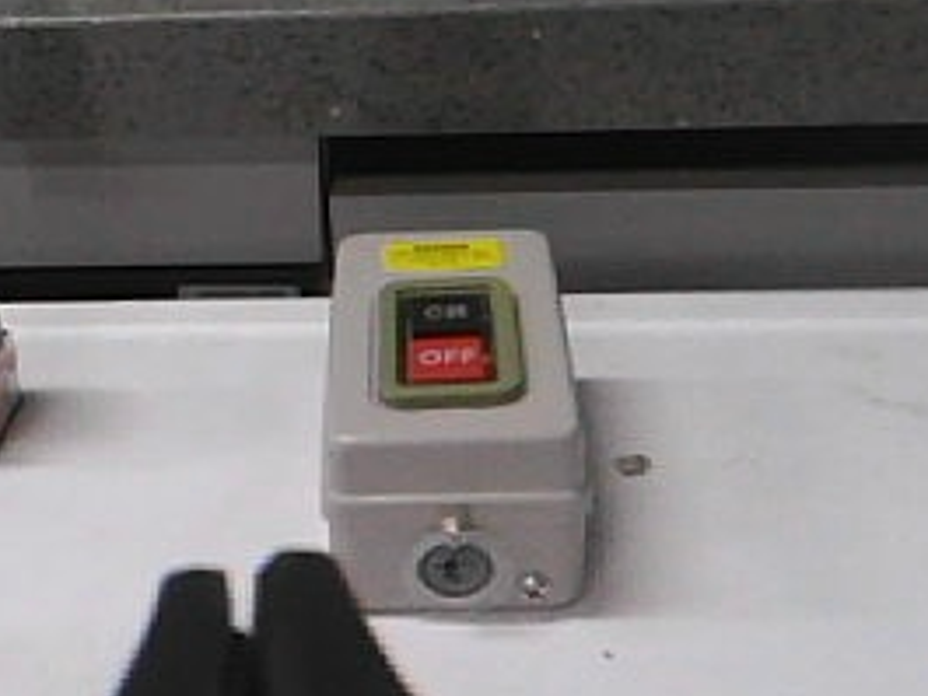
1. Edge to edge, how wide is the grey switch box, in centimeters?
About 5.7 centimeters.
